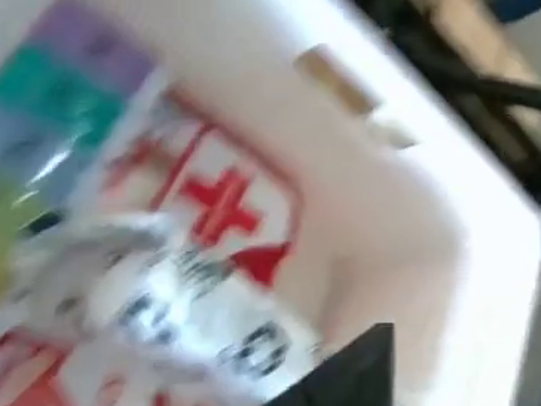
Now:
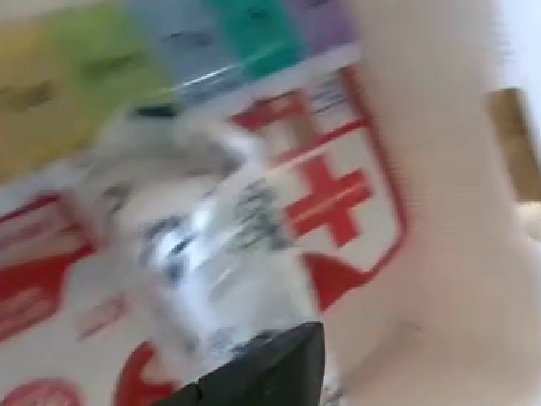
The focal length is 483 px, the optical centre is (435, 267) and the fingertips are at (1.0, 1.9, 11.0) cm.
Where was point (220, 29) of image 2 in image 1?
[34, 120]
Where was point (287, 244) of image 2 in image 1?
[229, 269]
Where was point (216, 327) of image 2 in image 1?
[217, 352]
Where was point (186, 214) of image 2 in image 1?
[147, 292]
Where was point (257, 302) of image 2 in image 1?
[235, 320]
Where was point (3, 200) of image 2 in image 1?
out of view
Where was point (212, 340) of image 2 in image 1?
[218, 361]
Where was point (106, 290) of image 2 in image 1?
[98, 377]
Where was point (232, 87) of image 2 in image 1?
[84, 163]
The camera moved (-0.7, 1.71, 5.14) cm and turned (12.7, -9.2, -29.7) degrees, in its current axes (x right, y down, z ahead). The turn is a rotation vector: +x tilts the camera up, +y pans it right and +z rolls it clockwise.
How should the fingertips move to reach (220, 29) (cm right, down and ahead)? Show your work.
In image 1: (34, 120)
Lens distortion: small
Corrected for the turn = (34, 120) rotated by (-12.7, 9.2, 29.7) degrees = (247, 104)
Disparity in y = 104 - 29 = 75 px
Pixels from centre = 104 - 267 = -163 px
Depth = (focal length × move down - pixels from centre × move ahead) / disparity = (483 × 1.71 - (-163) × 5.14) / 75 = (825.93 - (-837.82)) / 75 = 1663.75 / 75 = 22.2 cm
Right of the camera ≈ -10.0 cm
Down from the camera ≈ -11.0 cm
From the fingertips = (right, down, depth) - fingertips = (-10.0, -11.0, 22.2) - (1.0, 1.9, 11.0) = (-11.0, -12.9, 11.2) cm
Between the fingers? no
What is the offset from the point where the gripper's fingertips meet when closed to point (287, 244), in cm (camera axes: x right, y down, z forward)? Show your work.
In image 1: (229, 269)
Lens distortion: small
Corrected for the turn = (229, 269) rotated by (-12.7, 9.2, 29.7) degrees = (310, 291)
Disparity in y = 291 - 244 = 47 px
Pixels from centre = 291 - 267 = 24 px
Depth = (focal length × move down - pixels from centre × move ahead) / disparity = (483 × 1.71 - 24 × 5.14) / 47 = (825.93 - 123.36) / 47 = 702.57 / 47 = 14.9 cm
Right of the camera = (x - centre x) × depth / focal length = (287 - 435) × 14.9 / 483 = -4.6 cm
Down from the camera = (y - centre y) × depth / focal length = (244 - 267) × 14.9 / 483 = -0.7 cm
From the fingertips = (right, down, depth) - fingertips = (-4.6, -0.7, 14.9) - (1.0, 1.9, 11.0) = (-5.6, -2.6, 3.9) cm
Between the fingers? no
